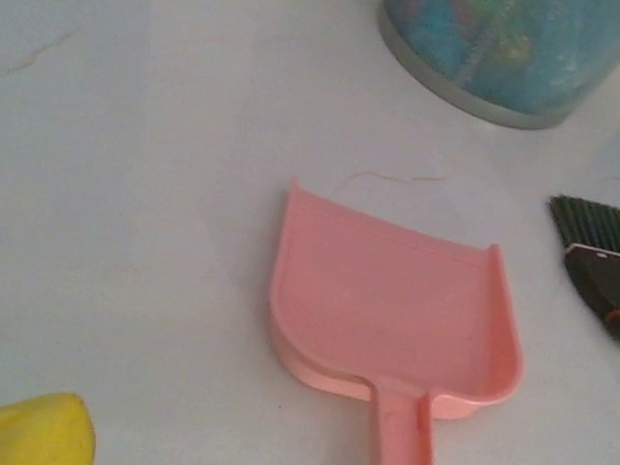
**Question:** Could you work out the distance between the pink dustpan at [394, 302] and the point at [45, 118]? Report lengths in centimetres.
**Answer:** 22.5 cm

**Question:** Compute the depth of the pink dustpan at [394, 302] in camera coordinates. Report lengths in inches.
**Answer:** 12.1 in

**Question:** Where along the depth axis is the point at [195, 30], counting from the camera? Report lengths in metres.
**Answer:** 0.402 m

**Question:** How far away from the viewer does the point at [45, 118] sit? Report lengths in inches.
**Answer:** 12.5 in

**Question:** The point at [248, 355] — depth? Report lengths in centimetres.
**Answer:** 26.6 cm

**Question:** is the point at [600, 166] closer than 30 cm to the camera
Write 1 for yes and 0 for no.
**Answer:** 0

